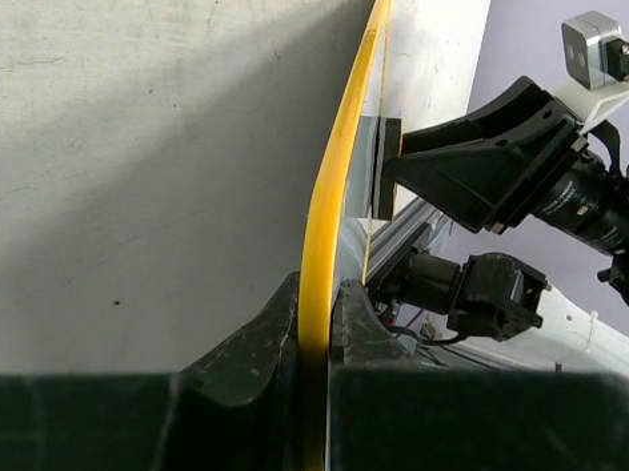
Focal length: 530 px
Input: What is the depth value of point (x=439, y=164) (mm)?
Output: 352mm or so.
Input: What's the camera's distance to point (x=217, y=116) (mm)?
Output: 214mm from the camera.
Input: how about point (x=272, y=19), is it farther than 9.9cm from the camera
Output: Yes
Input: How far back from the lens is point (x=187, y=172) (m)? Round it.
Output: Close to 0.21m.
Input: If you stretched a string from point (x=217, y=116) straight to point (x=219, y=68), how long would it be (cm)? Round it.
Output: They're about 2cm apart.
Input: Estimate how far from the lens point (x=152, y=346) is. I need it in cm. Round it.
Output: Its depth is about 22cm.
